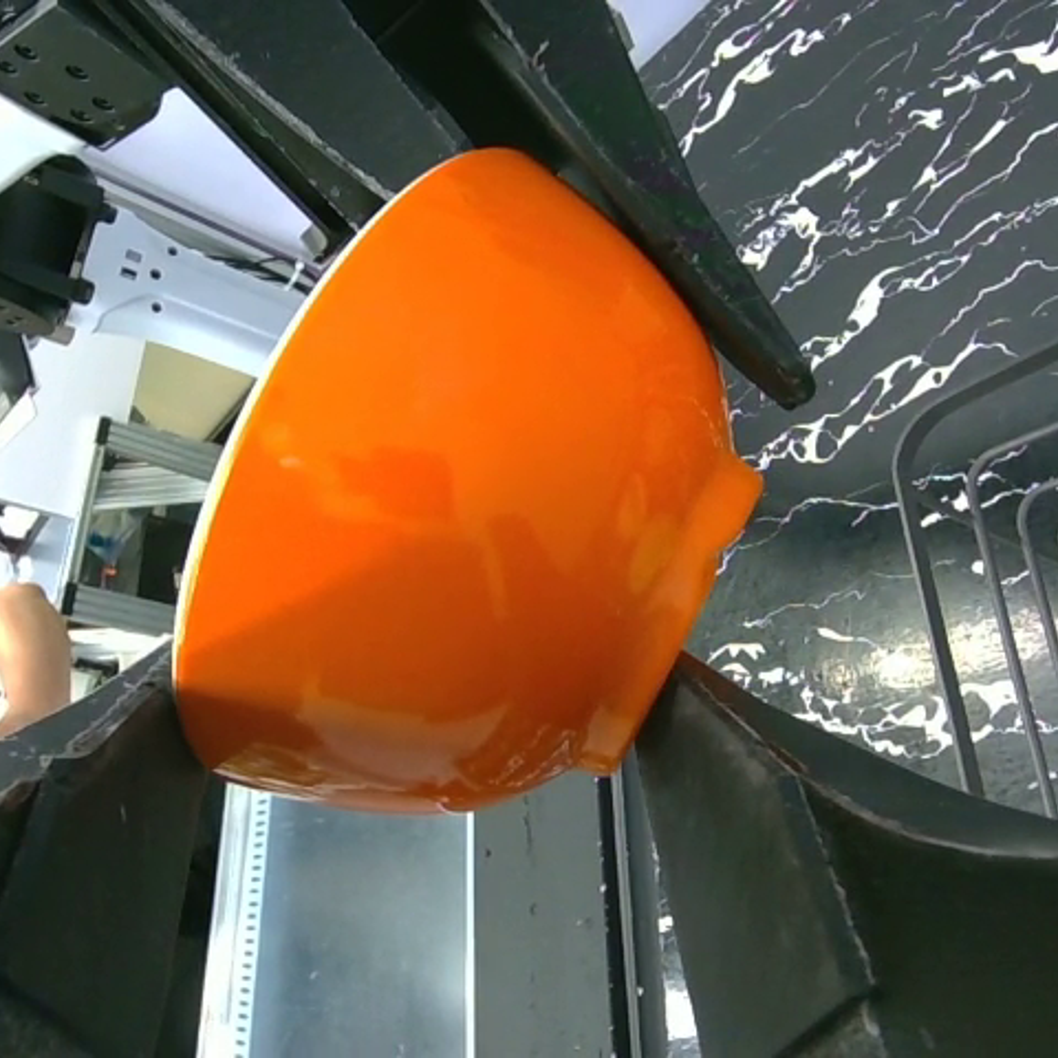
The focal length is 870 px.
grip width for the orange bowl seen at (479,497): 6.4 centimeters
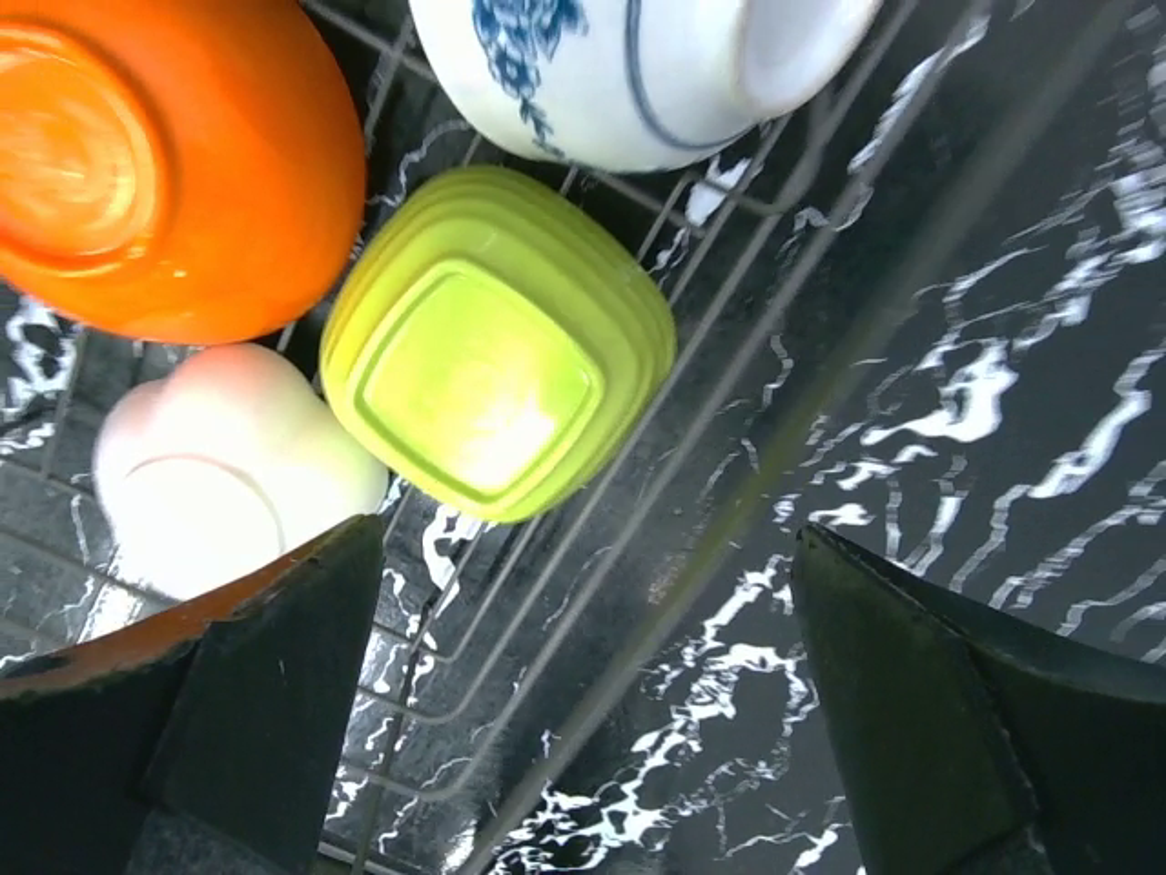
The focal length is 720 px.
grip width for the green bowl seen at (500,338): 9.0 centimeters
